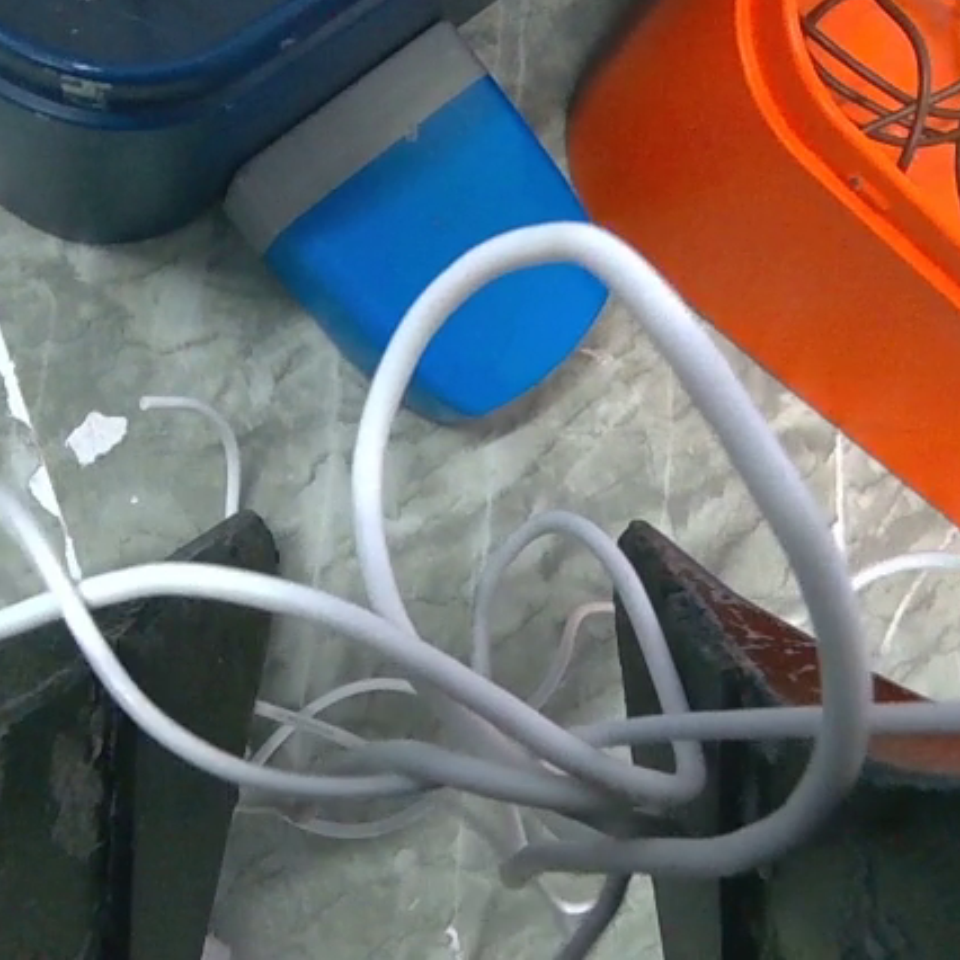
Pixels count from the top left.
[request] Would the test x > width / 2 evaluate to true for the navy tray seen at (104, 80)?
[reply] No
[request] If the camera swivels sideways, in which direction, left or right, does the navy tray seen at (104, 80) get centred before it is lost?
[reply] Left
